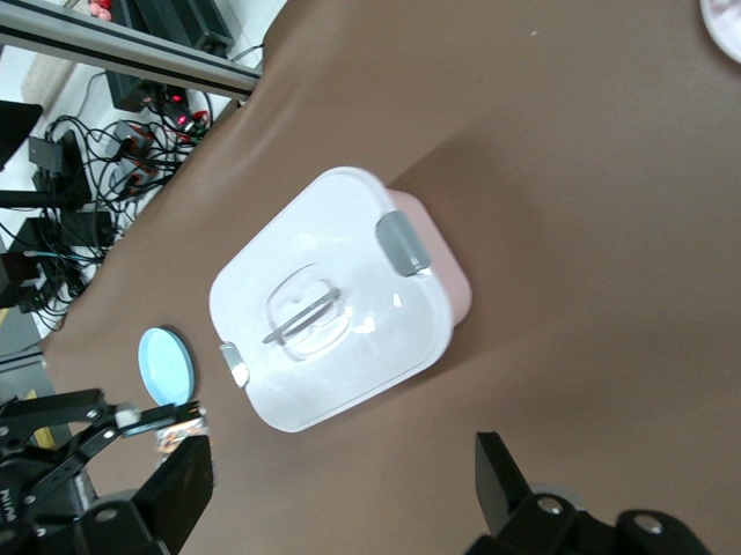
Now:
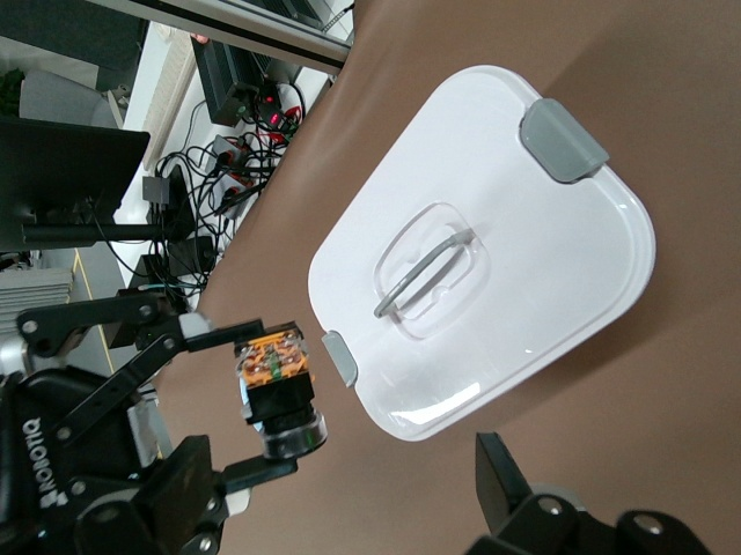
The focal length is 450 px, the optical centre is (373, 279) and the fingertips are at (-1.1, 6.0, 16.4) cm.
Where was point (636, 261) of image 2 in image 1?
[439, 335]
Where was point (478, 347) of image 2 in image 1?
[339, 373]
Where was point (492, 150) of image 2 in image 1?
[356, 236]
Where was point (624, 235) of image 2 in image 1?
[432, 318]
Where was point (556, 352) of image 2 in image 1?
[389, 384]
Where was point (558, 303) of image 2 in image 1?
[392, 353]
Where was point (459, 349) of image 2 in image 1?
[325, 373]
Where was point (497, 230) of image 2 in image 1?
[356, 294]
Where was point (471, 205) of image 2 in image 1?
[340, 271]
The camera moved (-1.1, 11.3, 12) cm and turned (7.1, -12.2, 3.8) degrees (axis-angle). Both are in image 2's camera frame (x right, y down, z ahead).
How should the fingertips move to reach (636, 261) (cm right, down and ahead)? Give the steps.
In image 1: (439, 335)
Lens distortion: small
Without the rotation = (439, 335) rotated by (-7.1, 12.2, -3.8) degrees = (551, 390)
Disparity in y = 390 − 261 = 129 px
Pixels from centre = 390 − 279 = 111 px
Depth = (focal length × move down − pixels from centre × move ahead) ÷ disparity = (450 × 11.3 − 111 × 12) ÷ 129 = (5085 − 1332) ÷ 129 = 3753 ÷ 129 = 29.1 cm
Right of the camera ≈ 17.2 cm
Down from the camera ≈ -1.1 cm
From the fingertips = (right, down, depth) − fingertips = (17.2, -1.1, 29.1) − (-1.1, 6.0, 16.4) = (18.3, -7.1, 12.7) cm
Between the fingers? no
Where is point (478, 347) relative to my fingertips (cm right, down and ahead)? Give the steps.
In image 1: (339, 373)
Lens distortion: small
Without the rotation = (339, 373) rotated by (-7.1, 12.2, -3.8) degrees = (444, 433)
Disparity in y = 433 − 347 = 86 px
Pixels from centre = 433 − 279 = 154 px
Depth = (focal length × move down − pixels from centre × move ahead) ÷ disparity = (450 × 11.3 − 154 × 12) ÷ 86 = (5085 − 1848) ÷ 86 = 3237 ÷ 86 = 37.6 cm
Right of the camera = (x − centre x) × depth ÷ focal length = (478 − 373) × 37.6 ÷ 450 = 8.8 cm
Down from the camera = (y − centre y) × depth ÷ focal length = (347 − 279) × 37.6 ÷ 450 = 5.7 cm
From the fingertips = (right, down, depth) − fingertips = (8.8, 5.7, 37.6) − (-1.1, 6.0, 16.4) = (9.9, -0.3, 21.2) cm
Between the fingers? no
